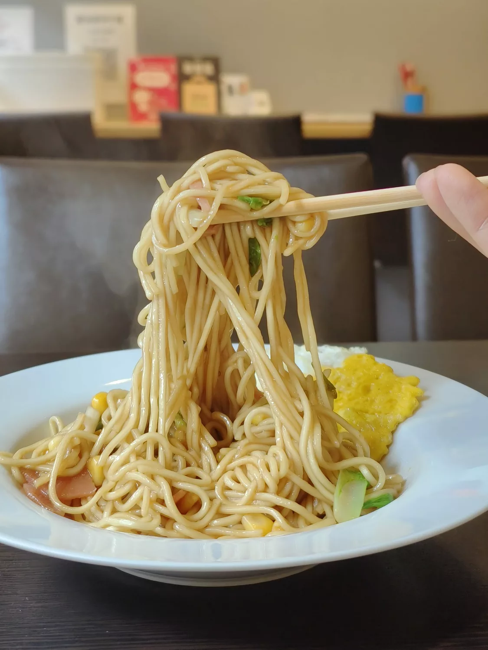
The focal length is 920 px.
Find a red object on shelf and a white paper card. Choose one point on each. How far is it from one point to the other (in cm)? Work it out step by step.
Red object on shelf: pixel (152, 87), depth ≈ 237.6 cm
White paper card: pixel (103, 41), depth ≈ 247.0 cm
Gap in the image plane ≈ 20.4 cm
Depth gap = 247.0 − 237.6 = 9.4 cm
Straight-line distance = √(gap in the image plane² + depth gap²) = √(20.4² + 9.4²) = 22.5 cm
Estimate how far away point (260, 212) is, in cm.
99.2
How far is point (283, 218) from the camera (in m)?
1.01
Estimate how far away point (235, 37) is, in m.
2.47
